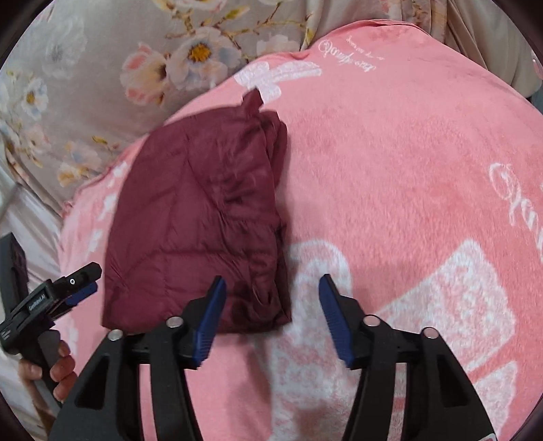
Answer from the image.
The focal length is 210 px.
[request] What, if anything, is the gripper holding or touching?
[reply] The gripper does not appear to be holding anything, as its black fingers are open and apart.
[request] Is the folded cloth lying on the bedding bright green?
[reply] No, the folded cloth is dark maroon rather than bright green.
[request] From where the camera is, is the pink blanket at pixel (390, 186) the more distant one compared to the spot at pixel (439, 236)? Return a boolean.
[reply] True
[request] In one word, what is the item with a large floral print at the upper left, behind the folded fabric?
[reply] Pillow
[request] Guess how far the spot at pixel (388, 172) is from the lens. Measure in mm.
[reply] 178
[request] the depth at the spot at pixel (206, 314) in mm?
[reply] 79
